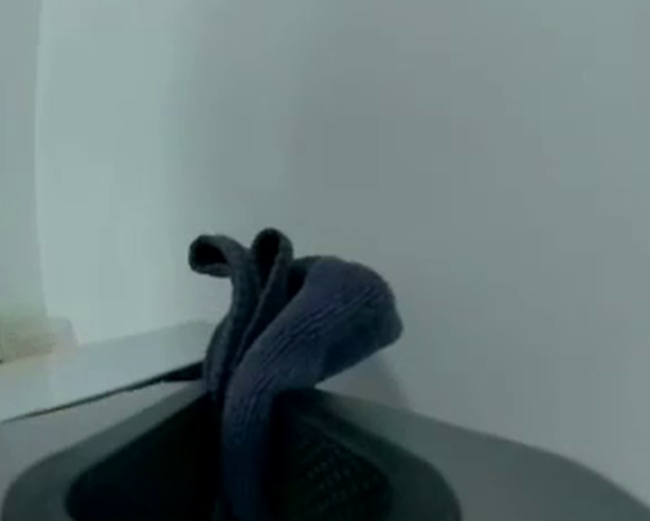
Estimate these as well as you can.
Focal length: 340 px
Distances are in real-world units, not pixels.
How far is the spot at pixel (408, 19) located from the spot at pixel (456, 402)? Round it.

around 16 centimeters

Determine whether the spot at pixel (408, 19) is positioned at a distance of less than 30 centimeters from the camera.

yep

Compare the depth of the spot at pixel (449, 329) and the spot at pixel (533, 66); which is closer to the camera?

the spot at pixel (533, 66)

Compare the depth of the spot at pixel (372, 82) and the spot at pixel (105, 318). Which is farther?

the spot at pixel (105, 318)

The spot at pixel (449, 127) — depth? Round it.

around 12 centimeters

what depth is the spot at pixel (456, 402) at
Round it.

around 14 centimeters

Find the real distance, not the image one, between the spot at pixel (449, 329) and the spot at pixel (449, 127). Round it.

around 8 centimeters

